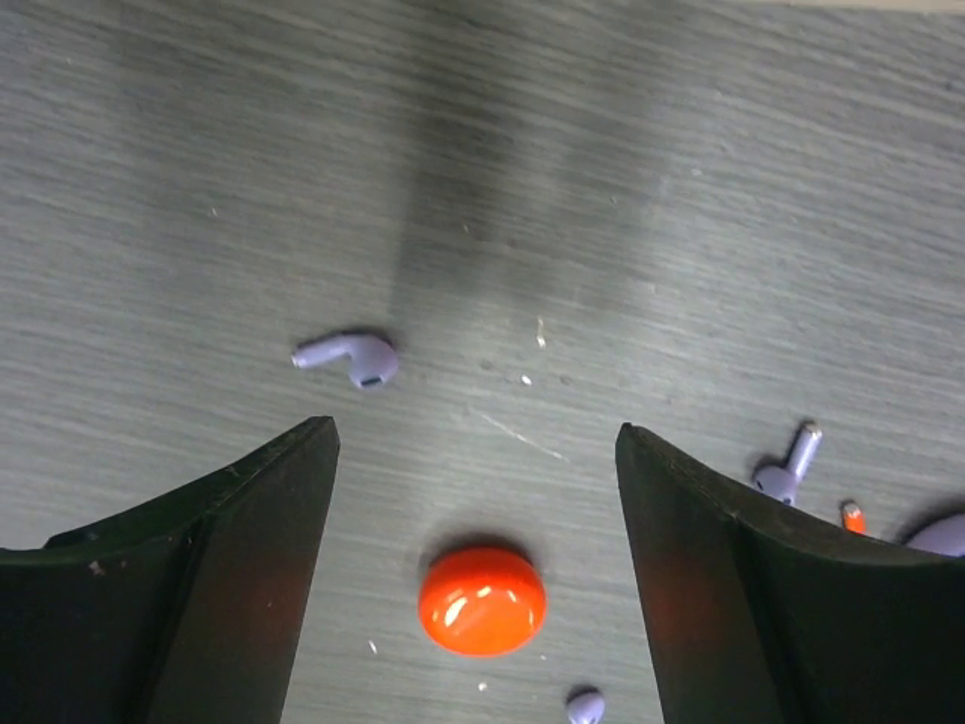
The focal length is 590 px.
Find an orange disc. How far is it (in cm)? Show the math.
Pixel: (484, 596)
Edge pixels: (419, 601), (545, 601)
Size in pixels = 545 - 419 = 126 px
Real size ~ 4.7 cm
Distance = focal length * real size / size in pixels = 590 * 4.7 / 126 = 22.0 cm
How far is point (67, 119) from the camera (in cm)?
15.0
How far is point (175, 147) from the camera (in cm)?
15.4
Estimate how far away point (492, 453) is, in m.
0.205
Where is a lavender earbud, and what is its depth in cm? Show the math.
Pixel: (373, 358)
Edge pixels: (309, 342), (395, 371)
Size in pixels = sqrt((395 - 309)**2 + (371 - 342)**2) = 91 px
Real size ~ 2.8 cm
Distance = focal length * real size / size in pixels = 590 * 2.8 / 91 = 18.2 cm
